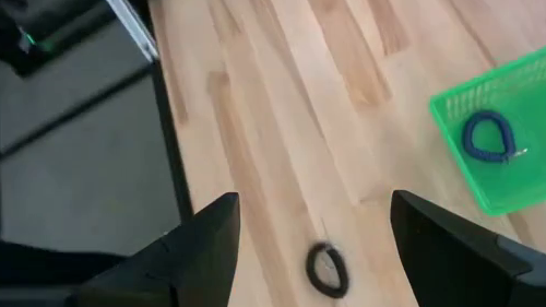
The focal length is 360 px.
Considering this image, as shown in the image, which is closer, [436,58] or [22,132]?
[436,58]

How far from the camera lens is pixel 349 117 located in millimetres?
395

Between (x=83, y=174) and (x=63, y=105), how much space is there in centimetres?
44.4

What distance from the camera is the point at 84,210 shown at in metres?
1.63

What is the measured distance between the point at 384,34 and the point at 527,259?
383 mm

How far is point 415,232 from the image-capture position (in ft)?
0.29

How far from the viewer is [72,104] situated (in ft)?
6.10

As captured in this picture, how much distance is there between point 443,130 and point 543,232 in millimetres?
127

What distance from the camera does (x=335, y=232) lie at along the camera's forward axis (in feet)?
1.22

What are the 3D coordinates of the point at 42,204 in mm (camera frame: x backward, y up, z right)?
(-1763, -248, -1117)

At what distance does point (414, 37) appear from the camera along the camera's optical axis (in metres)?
0.39

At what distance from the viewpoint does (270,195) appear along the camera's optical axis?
0.41 meters

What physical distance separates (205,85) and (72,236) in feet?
4.83

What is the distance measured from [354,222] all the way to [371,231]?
0.02m

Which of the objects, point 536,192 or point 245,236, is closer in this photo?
point 536,192

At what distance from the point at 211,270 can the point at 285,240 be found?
32.2 cm

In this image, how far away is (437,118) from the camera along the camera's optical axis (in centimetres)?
30.3

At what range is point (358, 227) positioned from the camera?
0.36 meters

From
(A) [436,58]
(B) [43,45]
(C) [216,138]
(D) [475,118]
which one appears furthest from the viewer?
(B) [43,45]

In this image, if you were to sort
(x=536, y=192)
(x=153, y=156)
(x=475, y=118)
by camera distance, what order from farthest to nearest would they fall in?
1. (x=153, y=156)
2. (x=475, y=118)
3. (x=536, y=192)

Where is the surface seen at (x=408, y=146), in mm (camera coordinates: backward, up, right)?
(-362, 7, 141)

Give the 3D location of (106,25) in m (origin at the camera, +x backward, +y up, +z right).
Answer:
(-0.598, 0.212, -0.275)
